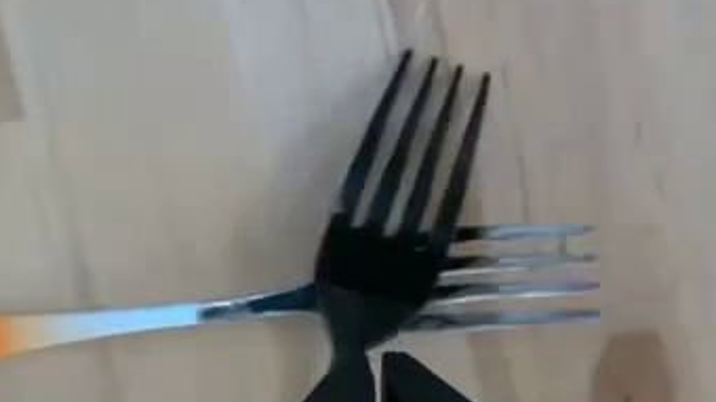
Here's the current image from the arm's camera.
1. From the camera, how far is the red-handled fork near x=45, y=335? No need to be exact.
142 millimeters
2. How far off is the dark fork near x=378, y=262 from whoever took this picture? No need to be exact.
131 millimeters
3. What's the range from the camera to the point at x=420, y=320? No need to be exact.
138 millimeters
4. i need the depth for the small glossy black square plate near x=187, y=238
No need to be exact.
small glossy black square plate not found
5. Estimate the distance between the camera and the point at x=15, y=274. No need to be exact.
143 millimeters
